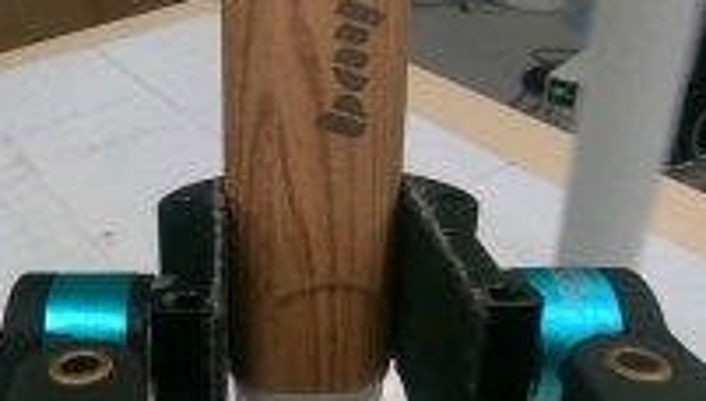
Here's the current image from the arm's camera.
<question>Would you say the surface at (142, 131) sits under 1000 millimetres away from the camera? Return a boolean.</question>
<answer>true</answer>
<question>please estimate depth for the surface at (194, 170)
Write numbers in words.</question>
<answer>five hundred ten millimetres</answer>
<question>Taking 39 millimetres as the threshold, is the surface at (254, 240) beyond it from the camera? Return a boolean.</question>
<answer>true</answer>
